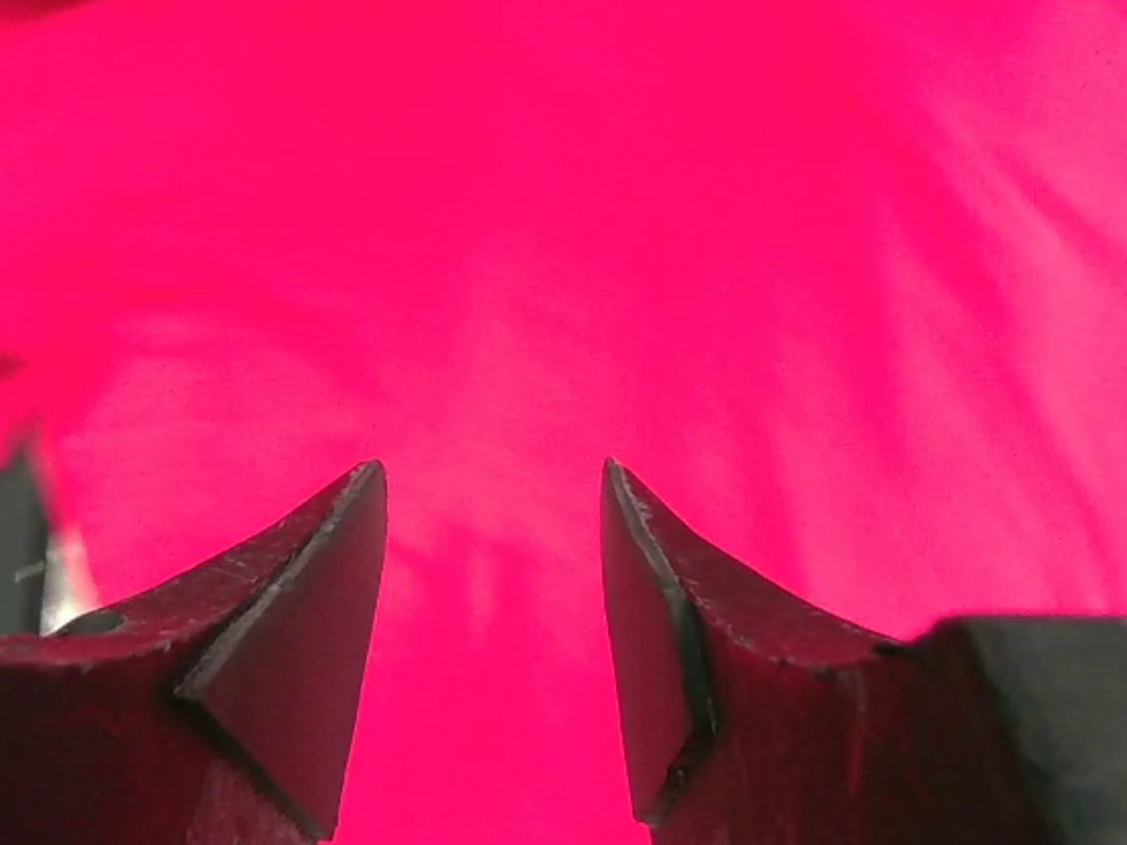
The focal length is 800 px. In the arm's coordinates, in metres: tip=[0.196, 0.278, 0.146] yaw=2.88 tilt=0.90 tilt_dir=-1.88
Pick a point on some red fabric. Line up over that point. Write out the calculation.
Red fabric: pixel (748, 201)
Where the gripper would land: (482, 447)
Error right in the image ≈ 0.095 m
Error up in the image ≈ 0.089 m
Image right, in the arm's axes = (cos(yaw), sin(yaw)) = (cos(2.88), sin(2.88)) = (-0.966, 0.259)
Image up, in the arm's axes = (-sin(yaw), cos(yaw)) = (-0.259, -0.966)
Move = error right × image right + error up × image up = 0.095 × (-0.966, 0.259) + 0.089 × (-0.259, -0.966) = (-0.115, -0.061) m
New position = tip + move = (0.196, 0.278) + (-0.115, -0.061) = (0.081, 0.217) m
Distance to move = √((-0.115)² + (-0.061)²) = 0.130 m
Lined up before moving (within 0.02 m)? 0.130 ≥ 0.02, so no
